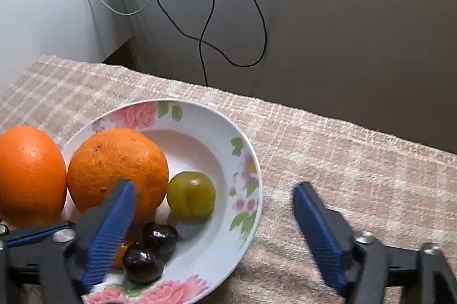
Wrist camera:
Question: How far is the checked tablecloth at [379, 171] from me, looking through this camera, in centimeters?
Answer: 18.2

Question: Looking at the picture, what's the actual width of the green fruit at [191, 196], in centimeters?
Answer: 3.3

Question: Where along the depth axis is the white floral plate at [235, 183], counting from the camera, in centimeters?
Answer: 17.2

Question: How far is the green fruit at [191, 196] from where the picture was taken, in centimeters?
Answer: 16.3

